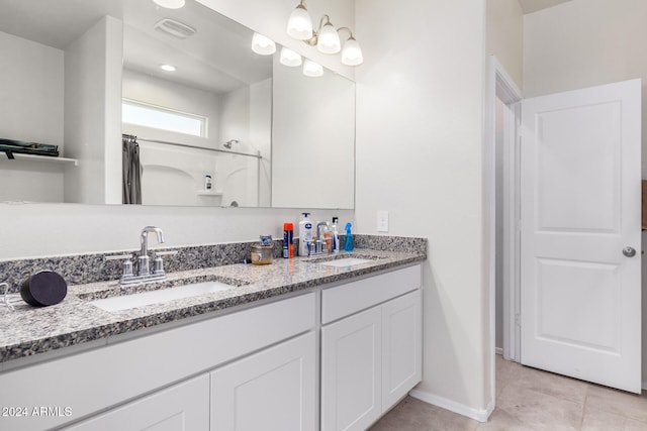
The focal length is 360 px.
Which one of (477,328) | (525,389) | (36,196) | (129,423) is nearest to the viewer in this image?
(129,423)

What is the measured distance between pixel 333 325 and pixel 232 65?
1.29 metres

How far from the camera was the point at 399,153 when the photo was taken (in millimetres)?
2139

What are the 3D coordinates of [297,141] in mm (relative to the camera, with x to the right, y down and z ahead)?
(-150, -429, 2072)

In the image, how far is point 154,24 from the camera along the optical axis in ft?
4.63

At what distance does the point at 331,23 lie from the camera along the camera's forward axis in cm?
211

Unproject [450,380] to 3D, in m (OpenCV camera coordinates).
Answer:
(0.70, 0.91, 1.96)

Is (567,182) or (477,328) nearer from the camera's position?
(477,328)

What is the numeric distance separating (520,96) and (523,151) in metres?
0.40

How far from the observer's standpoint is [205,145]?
1.58 m

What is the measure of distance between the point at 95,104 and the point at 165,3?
54 centimetres

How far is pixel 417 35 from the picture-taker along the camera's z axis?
82.3 inches

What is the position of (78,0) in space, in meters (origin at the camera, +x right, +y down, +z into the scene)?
(-0.85, -0.74, 1.23)

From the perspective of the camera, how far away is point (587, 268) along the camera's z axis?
232 cm

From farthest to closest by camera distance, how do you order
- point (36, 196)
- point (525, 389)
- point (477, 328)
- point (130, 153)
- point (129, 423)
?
point (525, 389), point (477, 328), point (130, 153), point (36, 196), point (129, 423)

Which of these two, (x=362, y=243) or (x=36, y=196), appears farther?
(x=362, y=243)

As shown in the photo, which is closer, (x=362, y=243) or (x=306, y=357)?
(x=306, y=357)

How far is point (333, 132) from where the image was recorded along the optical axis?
90.3 inches

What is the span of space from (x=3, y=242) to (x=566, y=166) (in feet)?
9.70

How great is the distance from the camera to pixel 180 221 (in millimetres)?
1489

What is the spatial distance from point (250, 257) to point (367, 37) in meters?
1.62

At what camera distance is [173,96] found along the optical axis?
1.48 metres

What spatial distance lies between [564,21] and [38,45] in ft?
10.1
